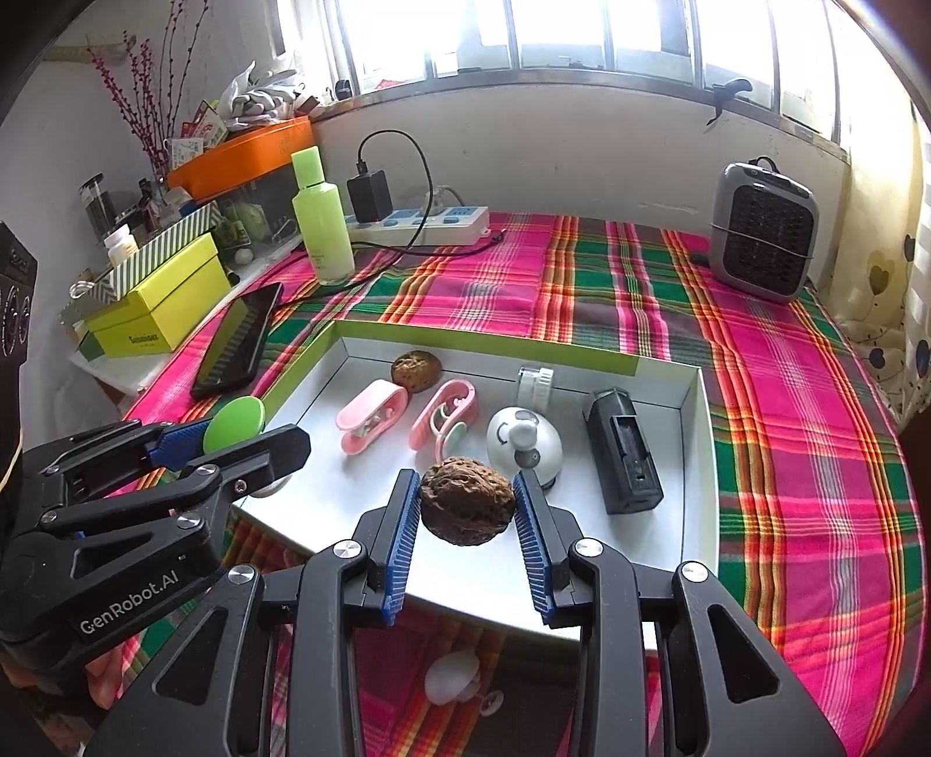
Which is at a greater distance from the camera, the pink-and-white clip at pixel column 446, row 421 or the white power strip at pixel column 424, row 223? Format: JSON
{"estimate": "white power strip"}

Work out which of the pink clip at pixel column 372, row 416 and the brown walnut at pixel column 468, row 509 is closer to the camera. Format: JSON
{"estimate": "brown walnut"}

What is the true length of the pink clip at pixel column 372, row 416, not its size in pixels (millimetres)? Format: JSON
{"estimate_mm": 46}

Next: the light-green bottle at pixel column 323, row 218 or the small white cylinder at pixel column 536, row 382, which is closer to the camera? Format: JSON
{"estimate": "small white cylinder"}

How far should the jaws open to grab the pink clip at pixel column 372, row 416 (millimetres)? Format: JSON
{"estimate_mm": 26}

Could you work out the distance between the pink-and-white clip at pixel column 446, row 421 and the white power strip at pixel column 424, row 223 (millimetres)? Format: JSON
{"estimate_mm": 297}

